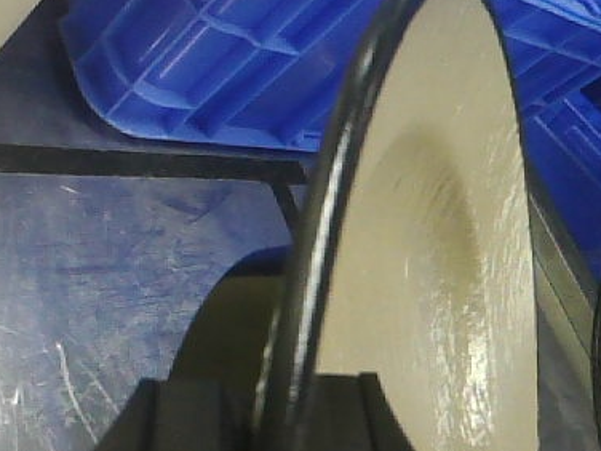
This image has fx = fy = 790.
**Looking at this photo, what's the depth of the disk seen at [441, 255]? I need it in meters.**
Approx. 0.209 m.

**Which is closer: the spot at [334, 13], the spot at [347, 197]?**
The spot at [347, 197].

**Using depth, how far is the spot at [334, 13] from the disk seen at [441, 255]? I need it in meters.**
Approx. 0.213 m.

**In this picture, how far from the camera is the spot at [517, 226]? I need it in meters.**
Approx. 0.241 m.

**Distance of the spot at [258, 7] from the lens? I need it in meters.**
Approx. 0.363 m.

